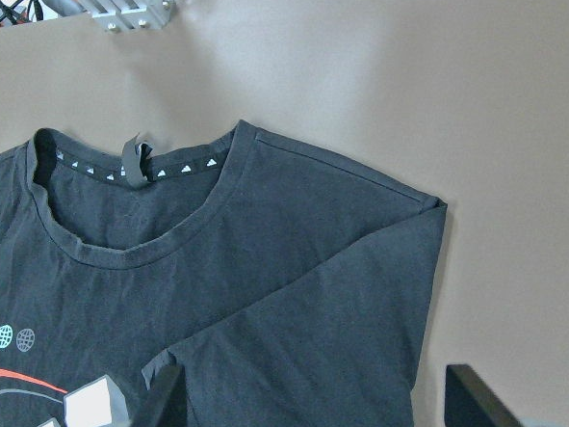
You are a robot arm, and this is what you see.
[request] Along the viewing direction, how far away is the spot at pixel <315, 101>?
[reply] 33 centimeters.
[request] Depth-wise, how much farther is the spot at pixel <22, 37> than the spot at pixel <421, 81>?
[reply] 15 centimeters.
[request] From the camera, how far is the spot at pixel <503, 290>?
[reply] 25 centimeters.
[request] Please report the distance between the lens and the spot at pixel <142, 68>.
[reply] 40 centimeters.
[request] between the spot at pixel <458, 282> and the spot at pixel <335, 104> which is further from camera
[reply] The spot at pixel <335, 104>.
